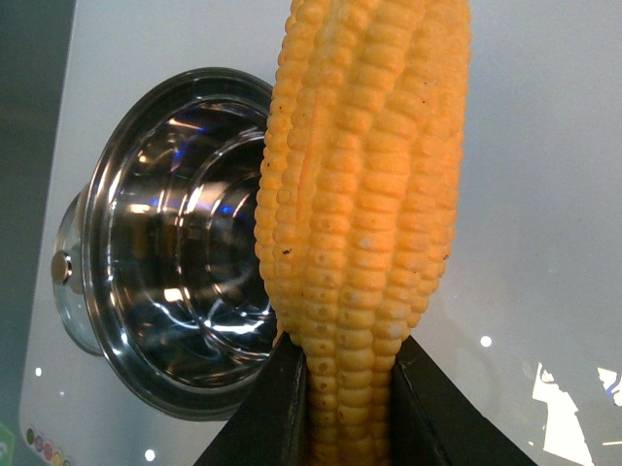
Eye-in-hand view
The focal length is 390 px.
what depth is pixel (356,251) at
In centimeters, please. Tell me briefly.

The image puts pixel (356,251) at a depth of 7.5 cm.

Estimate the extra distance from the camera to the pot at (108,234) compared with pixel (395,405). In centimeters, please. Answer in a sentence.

Measured from the camera, the pot at (108,234) sits behind pixel (395,405) by 25.3 cm.

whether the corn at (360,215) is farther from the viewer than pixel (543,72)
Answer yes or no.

no

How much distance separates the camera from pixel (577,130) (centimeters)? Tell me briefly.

Measured from the camera, pixel (577,130) is 27.0 cm away.

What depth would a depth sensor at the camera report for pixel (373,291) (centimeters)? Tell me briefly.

Pixel (373,291) appears at a camera distance of 7.5 cm.

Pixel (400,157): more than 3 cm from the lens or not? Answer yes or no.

yes

